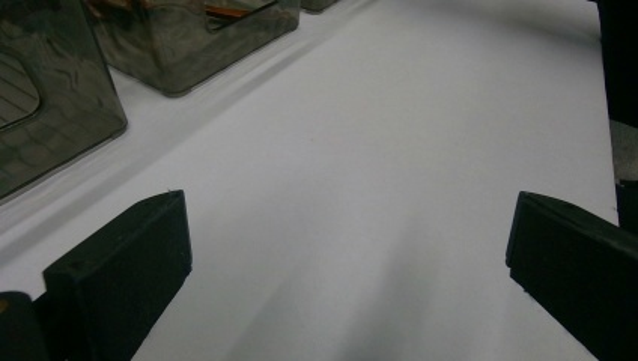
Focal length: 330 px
| the spot at (74,182) distance from lens | 16 cm |
| the spot at (364,142)–the spot at (62,98) distance | 16 cm |
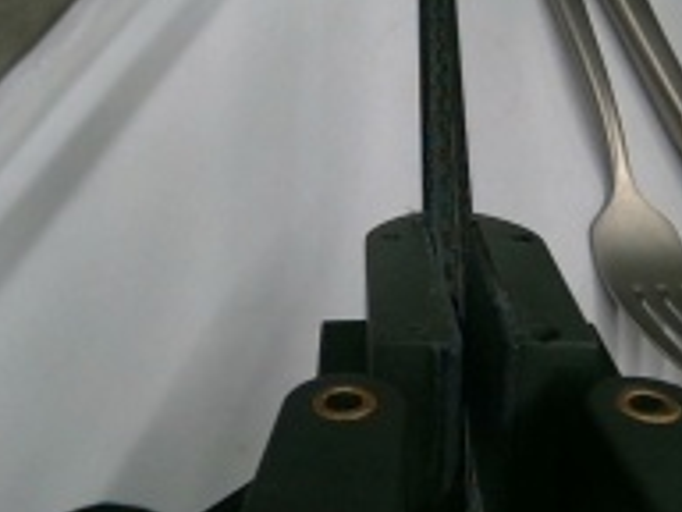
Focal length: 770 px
| the spot at (388,161) distance from lens | 18 cm |
| the spot at (456,435)–the spot at (538,510) distance | 1 cm |
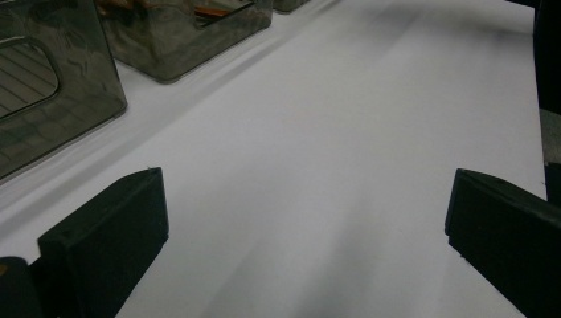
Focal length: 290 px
| the spot at (355,84) distance from lens | 24 cm |
| the spot at (197,43)–the spot at (179,182) distance | 12 cm |
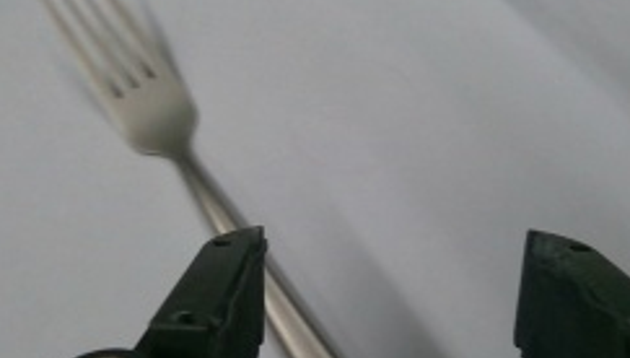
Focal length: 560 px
| the spot at (35,125) distance from lens | 19 cm |
| the spot at (130,14)–the spot at (623,118) distance | 16 cm |
